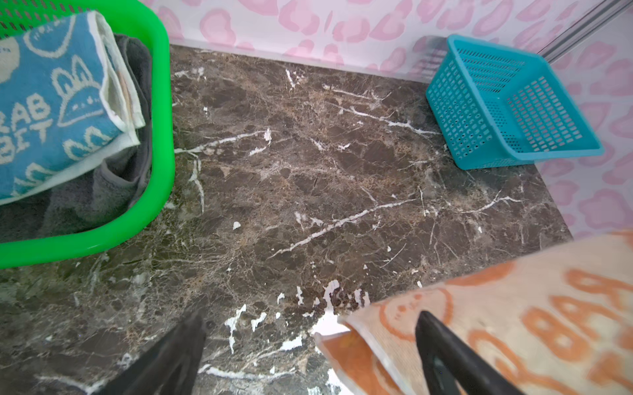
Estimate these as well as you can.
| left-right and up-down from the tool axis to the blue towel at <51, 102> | 23.3 cm left and 6.9 cm up |
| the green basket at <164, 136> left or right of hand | Left |
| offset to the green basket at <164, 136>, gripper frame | 12.6 cm left, 4.4 cm up and 14.0 cm forward |
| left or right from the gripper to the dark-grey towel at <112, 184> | Left |
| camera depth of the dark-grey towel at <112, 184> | 18.5 cm |
